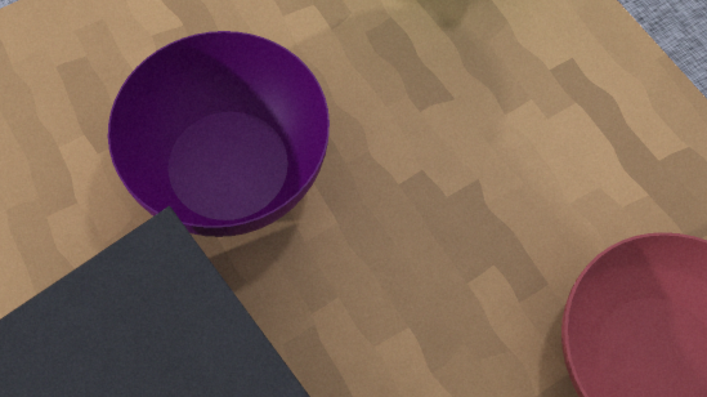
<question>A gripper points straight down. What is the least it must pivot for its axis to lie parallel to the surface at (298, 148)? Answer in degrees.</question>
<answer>41 deg.</answer>
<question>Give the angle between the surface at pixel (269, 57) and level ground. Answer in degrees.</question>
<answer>80 deg.</answer>
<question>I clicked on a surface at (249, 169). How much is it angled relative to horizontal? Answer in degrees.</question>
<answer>0 deg.</answer>
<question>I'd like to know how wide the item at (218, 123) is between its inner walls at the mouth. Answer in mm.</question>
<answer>135 mm.</answer>
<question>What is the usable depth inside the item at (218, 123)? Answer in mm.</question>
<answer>59 mm.</answer>
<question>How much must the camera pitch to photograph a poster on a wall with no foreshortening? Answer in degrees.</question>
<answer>67 deg.</answer>
